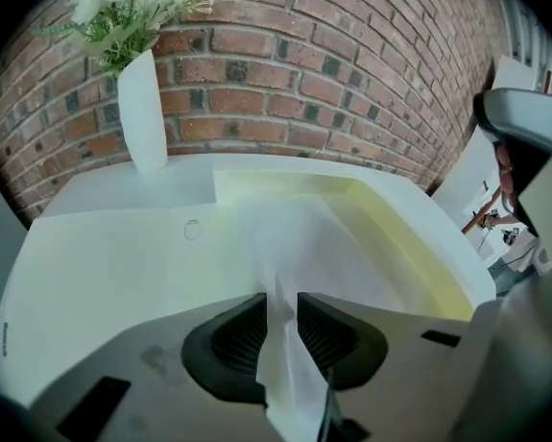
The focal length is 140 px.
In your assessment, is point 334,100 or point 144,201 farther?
point 334,100

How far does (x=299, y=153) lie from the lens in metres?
0.359

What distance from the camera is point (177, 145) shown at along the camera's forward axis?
255mm

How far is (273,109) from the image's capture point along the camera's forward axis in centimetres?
26.3

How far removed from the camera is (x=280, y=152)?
343 millimetres

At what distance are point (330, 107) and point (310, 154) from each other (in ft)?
0.428

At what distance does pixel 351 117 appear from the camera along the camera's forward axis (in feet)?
1.024

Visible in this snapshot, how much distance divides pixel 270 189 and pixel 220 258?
0.095 metres

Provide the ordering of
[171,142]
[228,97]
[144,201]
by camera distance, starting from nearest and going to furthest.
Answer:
[144,201]
[228,97]
[171,142]

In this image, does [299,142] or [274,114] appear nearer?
[274,114]

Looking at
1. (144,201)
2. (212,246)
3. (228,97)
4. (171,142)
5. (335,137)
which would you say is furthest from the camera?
(335,137)

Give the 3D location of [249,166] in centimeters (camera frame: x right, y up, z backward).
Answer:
(-5.2, 10.6, -27.1)

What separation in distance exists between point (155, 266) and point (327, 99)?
429 mm

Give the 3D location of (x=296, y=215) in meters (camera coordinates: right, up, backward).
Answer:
(0.022, 0.006, -0.158)

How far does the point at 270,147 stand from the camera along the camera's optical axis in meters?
0.328

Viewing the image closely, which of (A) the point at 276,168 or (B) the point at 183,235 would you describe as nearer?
(B) the point at 183,235

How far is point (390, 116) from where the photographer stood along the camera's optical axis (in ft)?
1.061

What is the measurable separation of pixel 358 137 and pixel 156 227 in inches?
20.02

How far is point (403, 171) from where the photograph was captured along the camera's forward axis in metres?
0.537

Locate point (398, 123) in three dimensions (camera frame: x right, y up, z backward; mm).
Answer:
(412, 332, -344)

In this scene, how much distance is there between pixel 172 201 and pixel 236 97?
228 mm

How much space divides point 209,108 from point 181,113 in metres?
0.056

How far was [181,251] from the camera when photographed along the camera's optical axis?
124 mm
